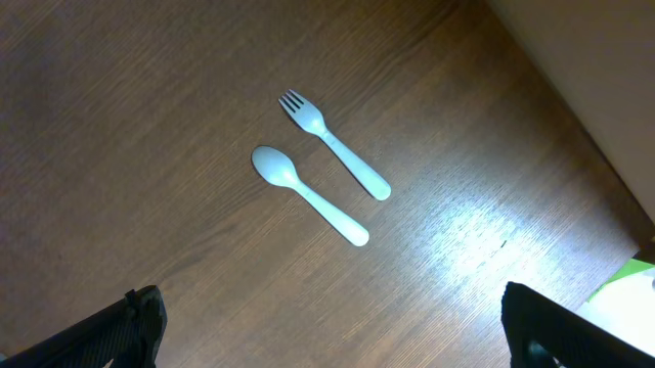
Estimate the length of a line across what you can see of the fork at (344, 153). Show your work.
True span ≈ 15.8 cm
Edges: (285, 94), (387, 196)
Apparent span = √((387 - 285)² + (196 - 94)²) = 144 px
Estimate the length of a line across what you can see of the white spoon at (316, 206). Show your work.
True span ≈ 15.7 cm
Edges: (256, 149), (359, 246)
Apparent span = √((359 - 256)² + (246 - 149)²) = 141 px
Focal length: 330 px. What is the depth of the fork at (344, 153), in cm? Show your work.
Depth = focal length · true span / apparent span = 330 · 15.8 / 144 = 36.2 cm
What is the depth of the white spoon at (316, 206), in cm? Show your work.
Depth = focal length · true span / apparent span = 330 · 15.7 / 141 = 36.7 cm
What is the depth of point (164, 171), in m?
0.35
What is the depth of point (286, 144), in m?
0.36
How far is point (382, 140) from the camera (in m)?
0.37
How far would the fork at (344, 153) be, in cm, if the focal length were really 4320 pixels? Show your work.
Depth = focal length · true span / apparent span = 4320 · 15.8 / 144 = 474.0 cm
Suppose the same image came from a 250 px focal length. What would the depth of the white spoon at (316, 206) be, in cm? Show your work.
Depth = focal length · true span / apparent span = 250 · 15.7 / 141 = 27.8 cm
